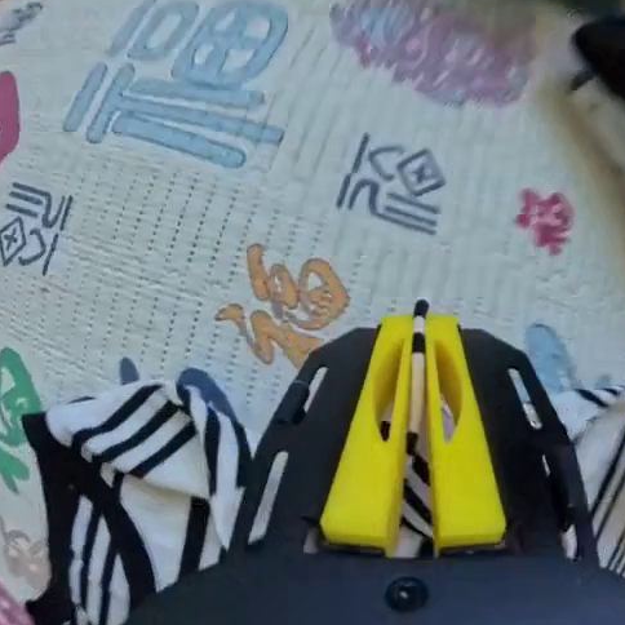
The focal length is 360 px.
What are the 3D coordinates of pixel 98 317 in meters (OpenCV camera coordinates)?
(-0.135, 0.003, 0.215)

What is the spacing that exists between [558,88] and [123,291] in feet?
1.204

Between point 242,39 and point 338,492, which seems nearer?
point 338,492

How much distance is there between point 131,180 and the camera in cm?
22.1

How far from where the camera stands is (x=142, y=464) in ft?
0.669

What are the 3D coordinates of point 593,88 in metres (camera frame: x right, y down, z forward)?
(0.225, -0.198, 0.210)

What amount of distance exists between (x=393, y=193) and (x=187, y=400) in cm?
17.4

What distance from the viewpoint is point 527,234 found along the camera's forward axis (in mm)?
219

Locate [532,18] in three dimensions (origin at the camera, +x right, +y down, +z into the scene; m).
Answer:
(0.188, -0.288, 0.235)

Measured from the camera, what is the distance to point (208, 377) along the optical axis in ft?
0.697

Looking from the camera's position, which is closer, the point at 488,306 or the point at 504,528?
the point at 504,528

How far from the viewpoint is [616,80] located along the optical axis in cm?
17.4

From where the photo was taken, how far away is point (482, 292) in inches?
8.51

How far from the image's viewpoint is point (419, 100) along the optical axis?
0.740 ft

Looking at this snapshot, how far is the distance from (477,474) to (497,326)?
0.572ft

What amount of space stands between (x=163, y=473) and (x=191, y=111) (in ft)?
0.745

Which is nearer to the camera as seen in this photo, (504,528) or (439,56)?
(504,528)

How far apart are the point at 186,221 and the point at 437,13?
0.260m

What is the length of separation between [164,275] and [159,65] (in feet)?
0.523

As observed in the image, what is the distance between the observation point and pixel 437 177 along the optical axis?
0.221 metres

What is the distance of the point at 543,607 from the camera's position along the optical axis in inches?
1.41
